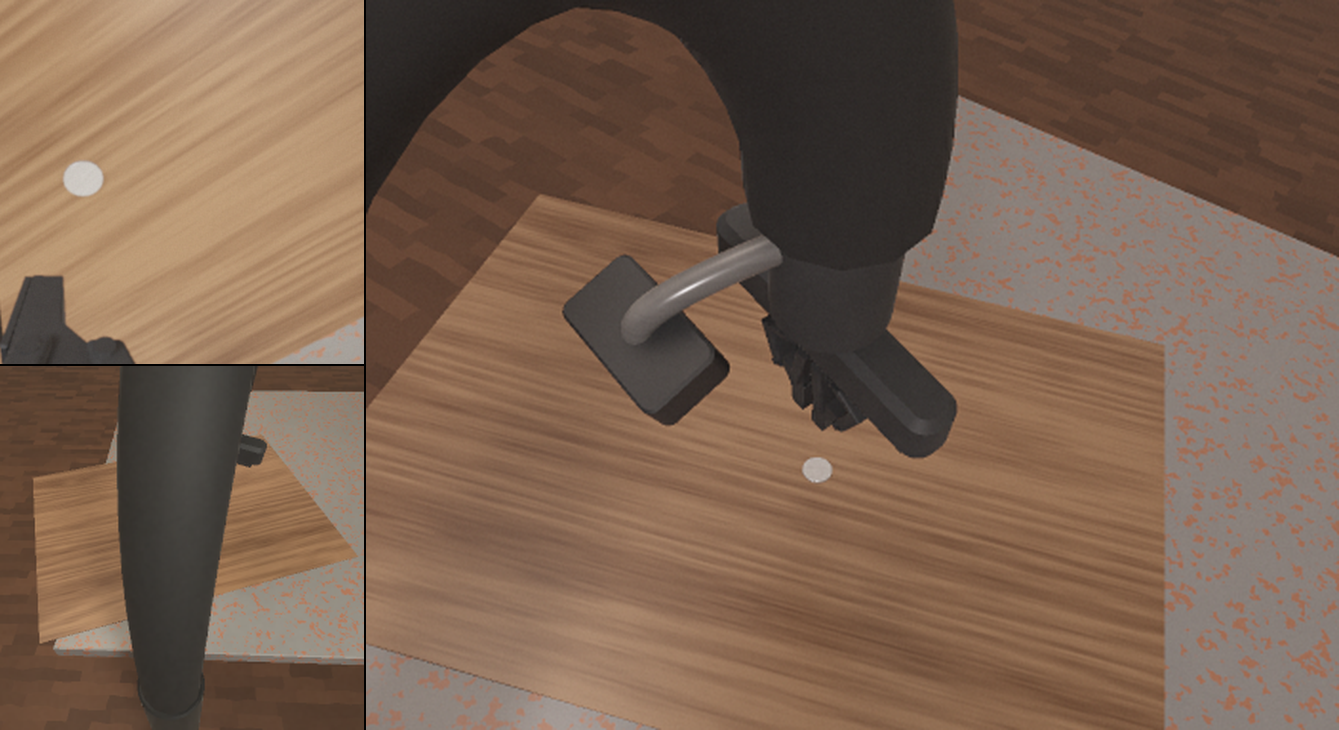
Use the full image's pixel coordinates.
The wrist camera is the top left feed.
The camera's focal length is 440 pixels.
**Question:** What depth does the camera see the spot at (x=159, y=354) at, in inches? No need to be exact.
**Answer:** About 12 in

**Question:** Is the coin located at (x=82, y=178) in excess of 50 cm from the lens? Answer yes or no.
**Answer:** No

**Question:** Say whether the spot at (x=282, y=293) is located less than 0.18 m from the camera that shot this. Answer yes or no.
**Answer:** No

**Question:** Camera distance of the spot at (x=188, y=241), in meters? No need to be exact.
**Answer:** About 0.26 m

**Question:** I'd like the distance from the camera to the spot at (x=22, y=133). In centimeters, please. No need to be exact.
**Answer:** About 20 cm

